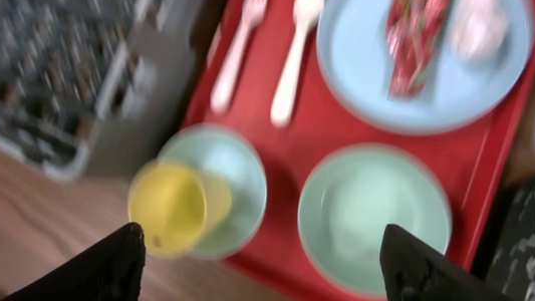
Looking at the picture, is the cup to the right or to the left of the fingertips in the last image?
left
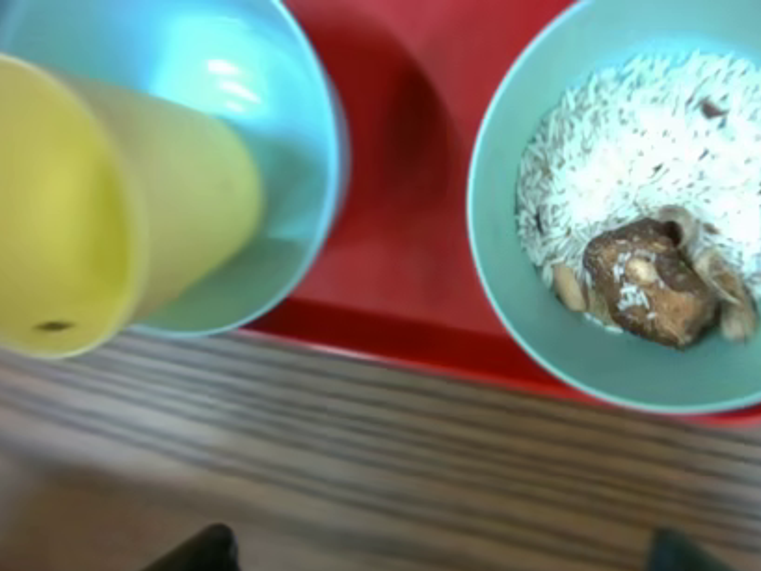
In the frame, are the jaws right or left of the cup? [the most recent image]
right
